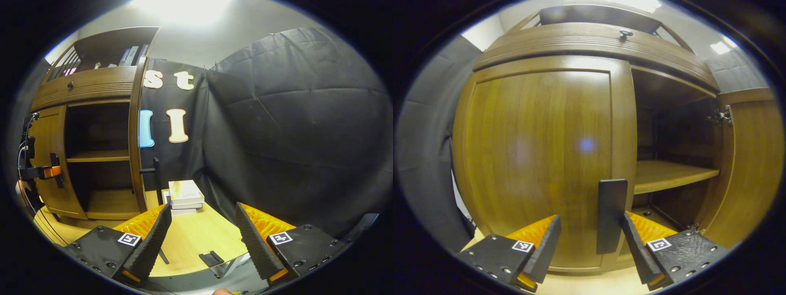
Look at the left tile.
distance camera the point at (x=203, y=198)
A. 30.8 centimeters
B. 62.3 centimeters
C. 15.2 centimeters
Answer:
B
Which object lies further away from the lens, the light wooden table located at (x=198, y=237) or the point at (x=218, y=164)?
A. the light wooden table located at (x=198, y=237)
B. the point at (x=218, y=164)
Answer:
B
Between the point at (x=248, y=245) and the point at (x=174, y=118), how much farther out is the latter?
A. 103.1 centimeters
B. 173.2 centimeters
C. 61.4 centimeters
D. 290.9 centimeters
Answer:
A
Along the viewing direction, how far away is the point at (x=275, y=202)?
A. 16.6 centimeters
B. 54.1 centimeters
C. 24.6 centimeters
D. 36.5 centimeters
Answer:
B
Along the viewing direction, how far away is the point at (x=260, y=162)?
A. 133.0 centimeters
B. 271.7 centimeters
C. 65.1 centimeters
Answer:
C
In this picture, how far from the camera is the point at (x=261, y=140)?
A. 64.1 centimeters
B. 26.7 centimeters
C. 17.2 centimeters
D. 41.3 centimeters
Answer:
A
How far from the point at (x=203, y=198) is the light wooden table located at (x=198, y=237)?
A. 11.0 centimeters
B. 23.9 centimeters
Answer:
B
